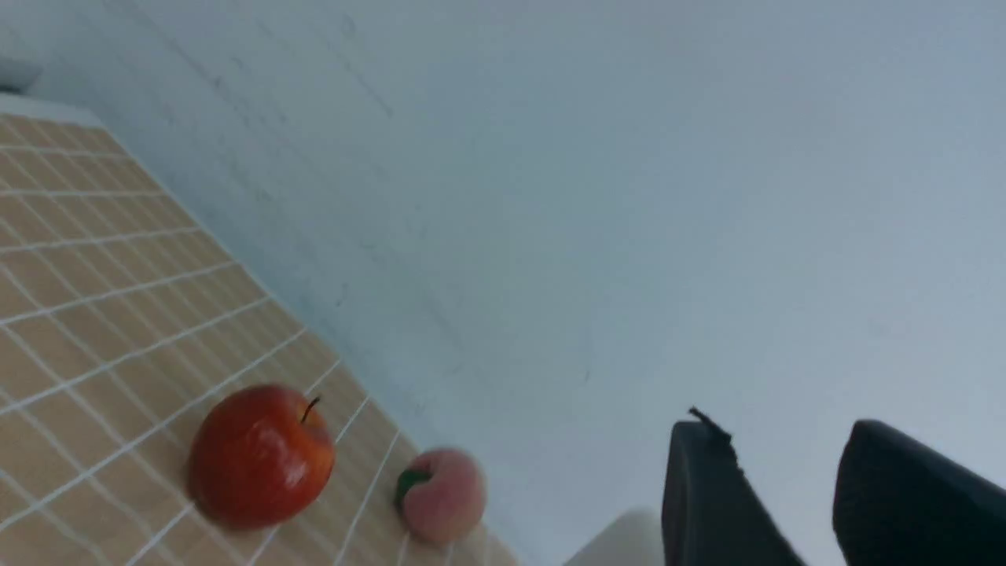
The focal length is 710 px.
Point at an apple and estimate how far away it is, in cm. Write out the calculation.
Position in the image: (263, 449)
Opposite edges: (237, 391), (278, 522)
Size in pixels = √((278 − 237)² + (522 − 391)²) = 137 px
True size ≈ 7.7 cm
Depth = focal length × true size / size in pixels = 710 × 7.7 / 137 = 39.9 cm
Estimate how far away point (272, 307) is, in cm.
70.5
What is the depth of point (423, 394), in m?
0.792
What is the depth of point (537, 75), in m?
0.722
